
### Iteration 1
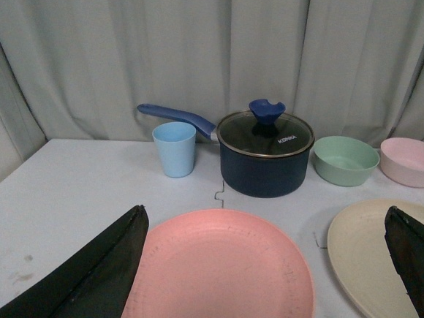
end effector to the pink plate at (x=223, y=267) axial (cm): 17.4
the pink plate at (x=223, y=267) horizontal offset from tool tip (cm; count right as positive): -2.2
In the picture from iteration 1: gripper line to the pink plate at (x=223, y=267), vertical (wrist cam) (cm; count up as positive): -25.8

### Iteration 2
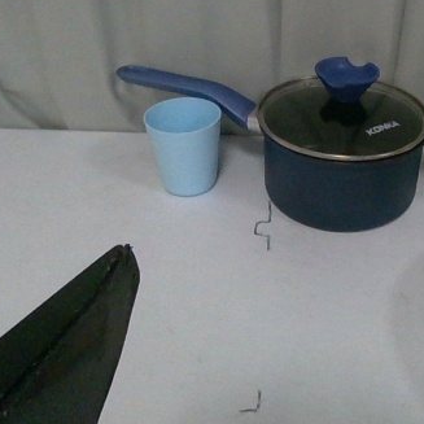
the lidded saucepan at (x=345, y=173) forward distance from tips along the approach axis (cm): 30.3
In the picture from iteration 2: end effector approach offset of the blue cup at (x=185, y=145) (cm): 35.8
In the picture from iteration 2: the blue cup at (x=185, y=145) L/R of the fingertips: left
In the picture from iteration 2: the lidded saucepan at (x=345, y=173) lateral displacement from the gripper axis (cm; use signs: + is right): +4.1
